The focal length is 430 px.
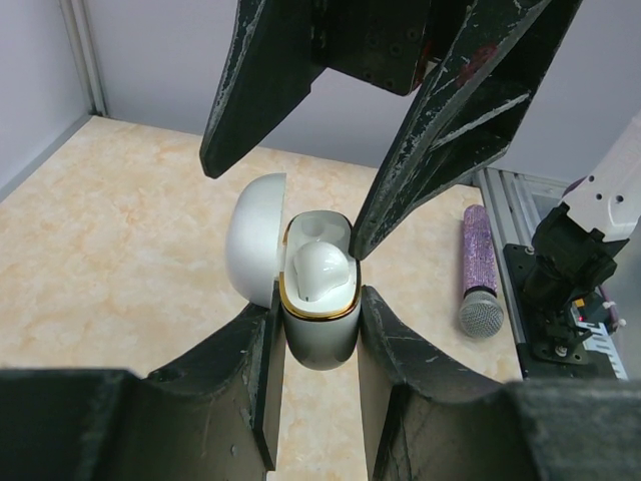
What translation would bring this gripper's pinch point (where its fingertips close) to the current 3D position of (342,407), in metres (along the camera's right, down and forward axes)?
(0.022, 0.153, 0.298)

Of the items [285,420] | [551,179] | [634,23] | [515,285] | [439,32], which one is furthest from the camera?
[551,179]

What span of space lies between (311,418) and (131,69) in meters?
0.678

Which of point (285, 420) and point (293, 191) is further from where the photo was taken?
point (293, 191)

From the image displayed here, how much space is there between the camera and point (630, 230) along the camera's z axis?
46.0 centimetres

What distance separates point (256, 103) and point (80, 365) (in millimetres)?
410

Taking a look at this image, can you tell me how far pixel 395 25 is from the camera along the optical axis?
156mm

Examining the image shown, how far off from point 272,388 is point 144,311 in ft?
1.447

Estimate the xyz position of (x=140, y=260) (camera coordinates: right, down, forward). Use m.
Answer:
(-0.230, 0.025, 0.551)

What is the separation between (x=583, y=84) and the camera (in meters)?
0.700

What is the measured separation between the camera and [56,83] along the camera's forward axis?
71.9cm

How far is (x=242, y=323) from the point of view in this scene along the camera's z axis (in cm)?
10.5

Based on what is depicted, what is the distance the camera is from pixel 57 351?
448 millimetres

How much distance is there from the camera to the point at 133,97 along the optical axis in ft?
2.653

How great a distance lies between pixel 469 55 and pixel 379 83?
0.225 ft

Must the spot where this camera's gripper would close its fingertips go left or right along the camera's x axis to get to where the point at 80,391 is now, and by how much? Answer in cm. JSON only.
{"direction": "left", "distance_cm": 1.8}

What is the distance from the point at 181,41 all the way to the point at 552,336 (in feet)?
2.364

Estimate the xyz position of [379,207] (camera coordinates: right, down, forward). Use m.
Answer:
(0.016, -0.009, 0.119)

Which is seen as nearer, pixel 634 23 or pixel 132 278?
pixel 132 278

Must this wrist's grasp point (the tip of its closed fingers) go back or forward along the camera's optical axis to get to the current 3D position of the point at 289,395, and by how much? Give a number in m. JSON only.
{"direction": "forward", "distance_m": 0.300}

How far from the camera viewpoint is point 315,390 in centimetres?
45.7

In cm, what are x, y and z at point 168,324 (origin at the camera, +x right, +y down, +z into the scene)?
(-17.3, 9.5, 49.0)

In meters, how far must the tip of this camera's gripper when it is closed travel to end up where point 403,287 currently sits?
0.447

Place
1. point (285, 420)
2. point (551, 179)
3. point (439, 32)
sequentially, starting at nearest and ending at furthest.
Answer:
1. point (439, 32)
2. point (285, 420)
3. point (551, 179)

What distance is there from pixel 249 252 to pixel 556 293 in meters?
0.537

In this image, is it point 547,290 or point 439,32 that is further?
point 547,290

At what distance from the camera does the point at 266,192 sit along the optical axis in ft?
0.393
